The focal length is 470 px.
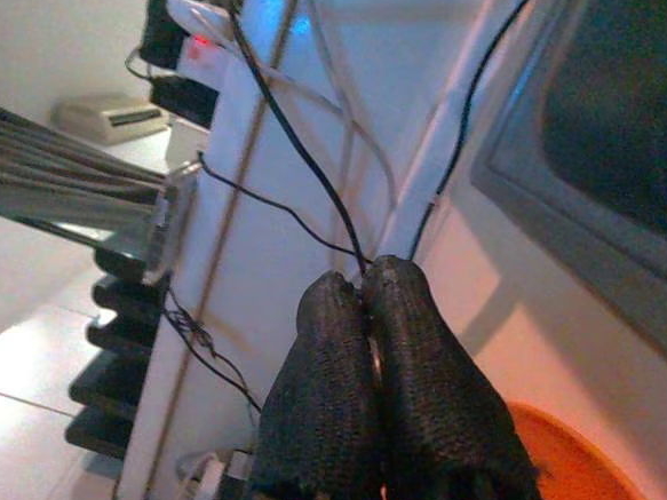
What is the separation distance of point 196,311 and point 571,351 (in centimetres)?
41.3

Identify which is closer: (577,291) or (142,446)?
(577,291)

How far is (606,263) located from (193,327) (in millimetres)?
384

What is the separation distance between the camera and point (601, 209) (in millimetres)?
234

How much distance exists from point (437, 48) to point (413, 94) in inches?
1.87

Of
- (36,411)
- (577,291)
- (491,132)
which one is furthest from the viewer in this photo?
(36,411)

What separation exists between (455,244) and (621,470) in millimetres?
248

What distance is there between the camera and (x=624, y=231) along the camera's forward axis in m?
0.211

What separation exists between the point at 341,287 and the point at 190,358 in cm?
51.9

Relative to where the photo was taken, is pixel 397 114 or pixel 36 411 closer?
pixel 397 114

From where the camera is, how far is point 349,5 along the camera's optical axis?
42.5cm

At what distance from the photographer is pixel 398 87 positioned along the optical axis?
468 millimetres

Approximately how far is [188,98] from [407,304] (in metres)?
0.475

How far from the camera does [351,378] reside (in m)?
0.065

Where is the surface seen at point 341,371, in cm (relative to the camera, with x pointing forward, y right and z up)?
(6.5, 0.1, -1.7)

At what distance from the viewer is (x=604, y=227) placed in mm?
224

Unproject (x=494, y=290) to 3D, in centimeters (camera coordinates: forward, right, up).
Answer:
(30.5, 10.6, -2.7)

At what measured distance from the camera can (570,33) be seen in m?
0.360

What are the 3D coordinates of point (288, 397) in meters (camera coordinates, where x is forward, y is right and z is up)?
(0.065, -0.006, -0.021)

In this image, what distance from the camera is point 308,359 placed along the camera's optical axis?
69 mm

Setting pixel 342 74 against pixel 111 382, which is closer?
pixel 342 74

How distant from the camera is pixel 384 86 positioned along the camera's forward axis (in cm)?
46.6

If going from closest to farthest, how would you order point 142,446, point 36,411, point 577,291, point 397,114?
point 577,291, point 397,114, point 142,446, point 36,411
